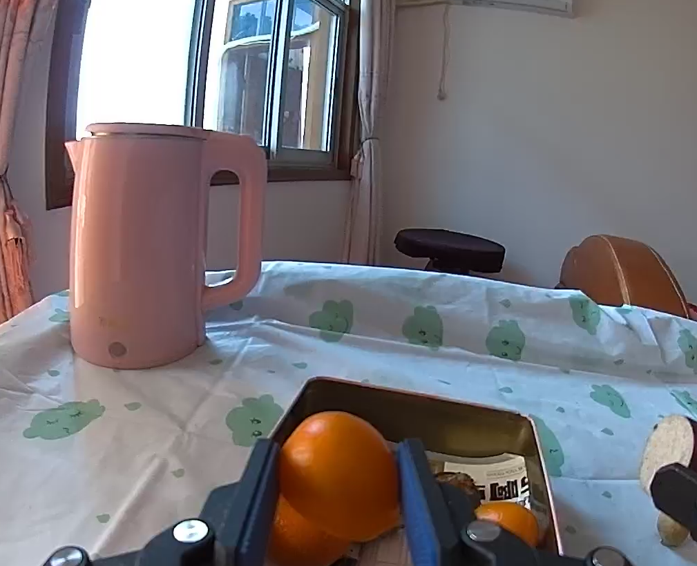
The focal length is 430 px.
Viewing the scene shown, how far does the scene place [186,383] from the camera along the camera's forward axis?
0.32 meters

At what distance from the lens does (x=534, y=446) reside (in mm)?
214

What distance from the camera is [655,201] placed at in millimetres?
2017

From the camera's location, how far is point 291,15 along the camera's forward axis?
1.69 metres

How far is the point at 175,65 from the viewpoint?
48.91 inches

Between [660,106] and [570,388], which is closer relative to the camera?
[570,388]

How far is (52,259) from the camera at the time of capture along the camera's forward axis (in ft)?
2.86

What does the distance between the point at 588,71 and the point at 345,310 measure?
251.9cm

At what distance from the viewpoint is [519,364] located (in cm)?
41.5

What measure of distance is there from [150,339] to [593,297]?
1640mm

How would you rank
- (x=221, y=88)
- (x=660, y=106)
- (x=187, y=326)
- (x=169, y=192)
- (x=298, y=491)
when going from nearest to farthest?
(x=298, y=491)
(x=169, y=192)
(x=187, y=326)
(x=221, y=88)
(x=660, y=106)

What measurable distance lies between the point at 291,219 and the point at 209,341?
1.59 m

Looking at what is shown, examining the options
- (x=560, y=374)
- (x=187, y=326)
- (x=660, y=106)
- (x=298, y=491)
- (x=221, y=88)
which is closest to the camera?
(x=298, y=491)

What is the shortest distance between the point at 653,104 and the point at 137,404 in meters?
2.83

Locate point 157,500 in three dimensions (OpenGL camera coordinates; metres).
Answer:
(-0.108, -0.118, -0.196)

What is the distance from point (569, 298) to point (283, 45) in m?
1.74

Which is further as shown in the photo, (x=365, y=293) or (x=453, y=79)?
(x=453, y=79)

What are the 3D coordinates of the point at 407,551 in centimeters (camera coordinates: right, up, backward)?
(3.1, -13.5, -18.2)

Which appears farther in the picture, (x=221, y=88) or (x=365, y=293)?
(x=221, y=88)

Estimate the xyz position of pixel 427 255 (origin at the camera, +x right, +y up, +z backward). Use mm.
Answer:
(399, 146, -2110)

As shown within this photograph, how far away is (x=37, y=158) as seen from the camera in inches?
30.46

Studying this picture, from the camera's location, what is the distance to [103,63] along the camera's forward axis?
3.167ft

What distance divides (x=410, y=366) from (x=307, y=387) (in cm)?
14.3
